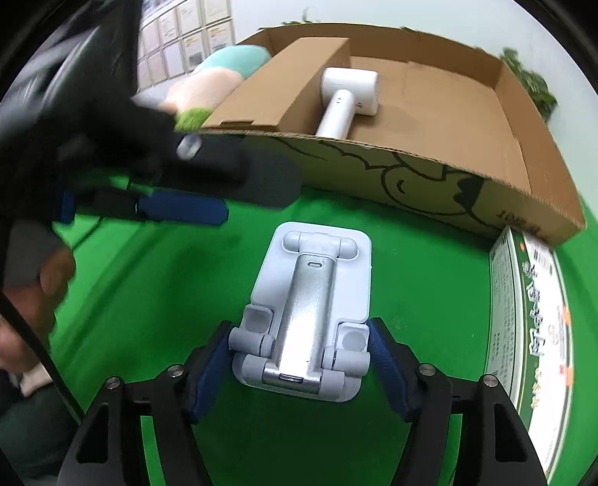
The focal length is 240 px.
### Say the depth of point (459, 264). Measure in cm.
14.1 centimetres

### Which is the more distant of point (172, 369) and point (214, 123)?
point (214, 123)

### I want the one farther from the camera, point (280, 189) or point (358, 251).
point (358, 251)

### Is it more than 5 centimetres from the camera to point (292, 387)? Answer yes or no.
yes

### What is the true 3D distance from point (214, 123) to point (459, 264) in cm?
22.3 centimetres

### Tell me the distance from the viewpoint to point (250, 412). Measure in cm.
9.6 centimetres

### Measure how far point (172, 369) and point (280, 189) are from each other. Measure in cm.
7.2 centimetres

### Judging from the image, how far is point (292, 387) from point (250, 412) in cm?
3.6 centimetres

